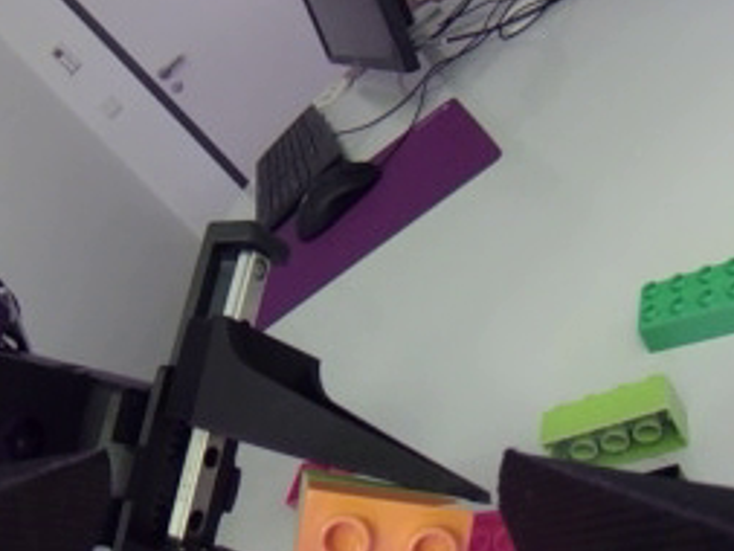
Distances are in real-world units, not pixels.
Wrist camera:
1. Determine the distance from the point at (88,140) to the point at (616,134). No need to be exact. Use a full sentence.
Measured point to point, the point at (88,140) and the point at (616,134) are 2.48 metres apart.
2. From where this photo was taken, how far away is the point at (430,523)? No need to be exact. Use a full sentence.
From where the picture was taken, the point at (430,523) is about 0.11 metres away.
3. Now determine: the point at (88,140) or the point at (126,436), which is farther from the camera? Use a full sentence.
Checking the point at (88,140) against the point at (126,436), the farther from the camera turns out to be the point at (88,140).
4. Who is nearer to the camera, the point at (129,140) or the point at (39,523)? Use a full sentence.
Measured from the camera, the closer of the point at (129,140) and the point at (39,523) is the point at (39,523).
5. From the point at (129,140), how far is the point at (126,436)? No need to be exact. Use a full sentence.
Going straight from the point at (129,140) to the point at (126,436) covers 2.70 metres.
